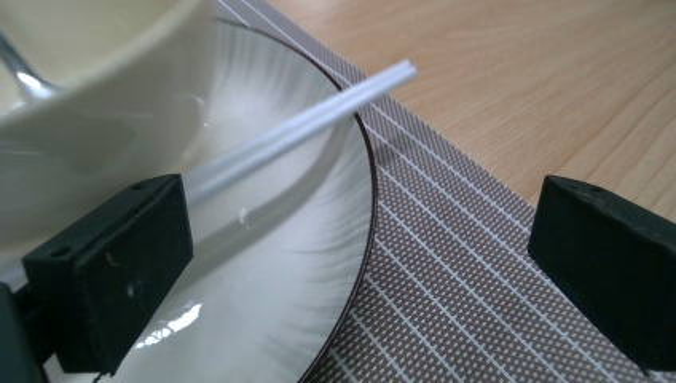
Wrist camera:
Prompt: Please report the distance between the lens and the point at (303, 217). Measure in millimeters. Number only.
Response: 126

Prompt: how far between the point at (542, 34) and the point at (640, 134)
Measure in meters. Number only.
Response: 0.093

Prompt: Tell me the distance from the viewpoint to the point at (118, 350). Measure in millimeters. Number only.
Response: 61

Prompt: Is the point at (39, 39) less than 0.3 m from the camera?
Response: yep

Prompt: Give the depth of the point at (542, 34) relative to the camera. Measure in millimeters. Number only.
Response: 227

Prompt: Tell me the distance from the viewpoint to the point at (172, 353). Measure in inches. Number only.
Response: 3.9

